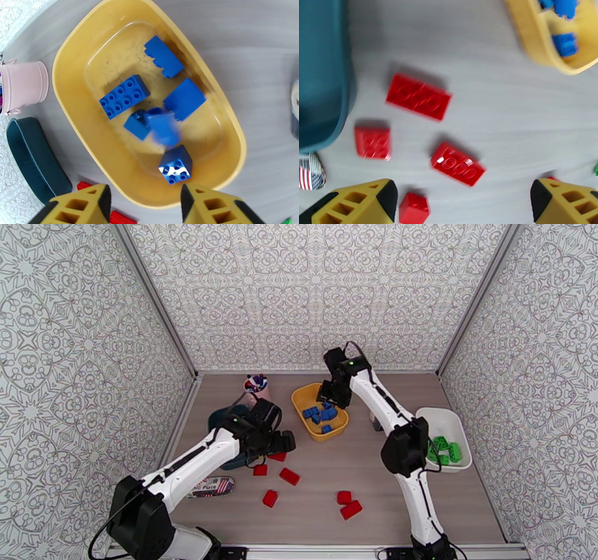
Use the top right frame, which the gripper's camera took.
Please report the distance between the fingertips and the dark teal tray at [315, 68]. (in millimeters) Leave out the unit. 209
